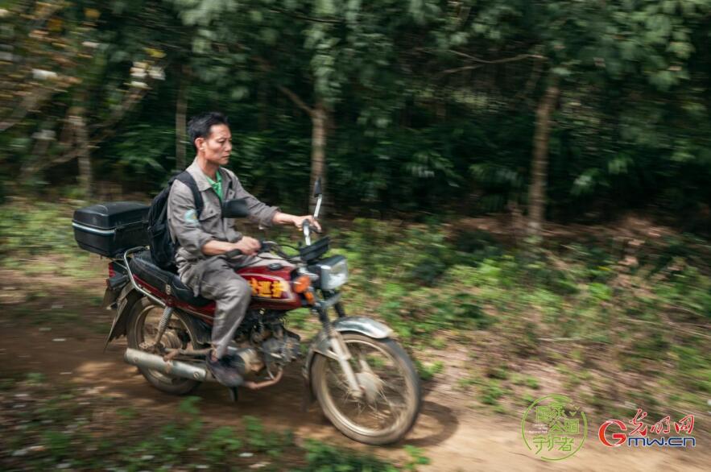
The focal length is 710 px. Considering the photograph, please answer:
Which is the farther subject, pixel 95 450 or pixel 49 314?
pixel 49 314

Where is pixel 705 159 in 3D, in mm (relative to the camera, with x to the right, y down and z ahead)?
(3965, -870, 8000)

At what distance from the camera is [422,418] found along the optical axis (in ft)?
16.7

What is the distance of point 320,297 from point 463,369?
1.58 meters

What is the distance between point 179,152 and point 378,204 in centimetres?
298

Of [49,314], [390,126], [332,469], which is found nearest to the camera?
[332,469]

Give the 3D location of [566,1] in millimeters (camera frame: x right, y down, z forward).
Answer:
(1943, -2161, 6508)

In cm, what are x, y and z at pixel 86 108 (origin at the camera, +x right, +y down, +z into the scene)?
(-351, -167, 923)

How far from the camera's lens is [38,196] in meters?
10.5

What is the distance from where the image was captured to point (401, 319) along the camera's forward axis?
6.64m

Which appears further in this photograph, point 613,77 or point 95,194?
point 95,194

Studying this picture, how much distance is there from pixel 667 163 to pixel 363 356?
6.67 metres

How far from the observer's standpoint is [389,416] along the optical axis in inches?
191

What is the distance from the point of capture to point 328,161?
1002cm

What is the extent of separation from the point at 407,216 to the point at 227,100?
10.5 feet

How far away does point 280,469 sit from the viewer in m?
4.28

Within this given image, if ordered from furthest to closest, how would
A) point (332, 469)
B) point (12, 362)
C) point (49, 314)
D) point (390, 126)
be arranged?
point (390, 126)
point (49, 314)
point (12, 362)
point (332, 469)

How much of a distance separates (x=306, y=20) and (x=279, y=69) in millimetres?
1355

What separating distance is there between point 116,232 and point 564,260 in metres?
5.14

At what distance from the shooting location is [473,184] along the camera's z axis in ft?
33.3

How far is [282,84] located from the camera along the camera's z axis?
866cm

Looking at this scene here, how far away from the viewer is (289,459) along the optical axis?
4.41 meters

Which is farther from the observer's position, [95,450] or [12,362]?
[12,362]
